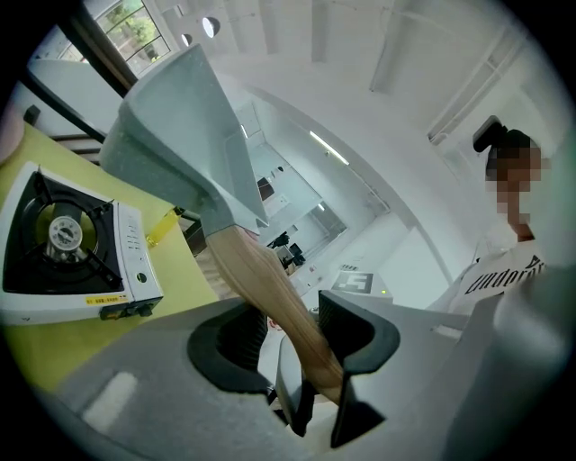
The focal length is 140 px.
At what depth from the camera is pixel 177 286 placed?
338mm

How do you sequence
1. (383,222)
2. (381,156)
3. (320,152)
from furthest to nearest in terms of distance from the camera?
(320,152)
(383,222)
(381,156)

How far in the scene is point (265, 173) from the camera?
3.508m

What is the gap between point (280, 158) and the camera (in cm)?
358.1

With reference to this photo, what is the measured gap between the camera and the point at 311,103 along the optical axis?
141.7 centimetres

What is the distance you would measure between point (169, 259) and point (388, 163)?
183.6cm

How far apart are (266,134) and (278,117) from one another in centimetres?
63.2

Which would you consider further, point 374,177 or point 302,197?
point 302,197

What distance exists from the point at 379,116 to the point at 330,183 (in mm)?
1999

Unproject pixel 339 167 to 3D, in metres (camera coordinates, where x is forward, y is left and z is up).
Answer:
(2.941, -1.165, 1.418)

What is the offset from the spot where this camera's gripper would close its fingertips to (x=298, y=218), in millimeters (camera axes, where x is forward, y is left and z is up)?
(3170, -189, 267)

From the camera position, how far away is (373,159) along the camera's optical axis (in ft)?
3.890

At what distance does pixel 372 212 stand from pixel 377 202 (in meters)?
0.367

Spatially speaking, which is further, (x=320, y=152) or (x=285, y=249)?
(x=285, y=249)

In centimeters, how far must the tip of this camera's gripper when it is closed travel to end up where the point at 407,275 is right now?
144.5

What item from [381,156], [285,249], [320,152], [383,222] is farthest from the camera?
[285,249]

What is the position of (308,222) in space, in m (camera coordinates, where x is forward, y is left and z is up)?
(5.856, -0.784, 0.185)

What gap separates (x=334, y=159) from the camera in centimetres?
288.1

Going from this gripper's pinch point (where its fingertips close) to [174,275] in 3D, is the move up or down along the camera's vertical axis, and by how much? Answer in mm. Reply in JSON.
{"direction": "down", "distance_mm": 106}

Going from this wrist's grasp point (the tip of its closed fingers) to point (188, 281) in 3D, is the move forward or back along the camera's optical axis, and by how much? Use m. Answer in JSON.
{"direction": "forward", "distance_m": 0.287}

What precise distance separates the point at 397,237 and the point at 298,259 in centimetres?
447.8

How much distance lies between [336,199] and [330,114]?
6.875ft

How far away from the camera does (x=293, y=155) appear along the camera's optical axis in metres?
3.486

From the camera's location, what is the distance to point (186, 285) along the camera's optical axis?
376mm

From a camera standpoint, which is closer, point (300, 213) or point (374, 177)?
point (374, 177)

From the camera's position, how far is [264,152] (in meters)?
3.644

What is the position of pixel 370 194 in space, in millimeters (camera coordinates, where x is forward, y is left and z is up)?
(2834, -1855, 767)
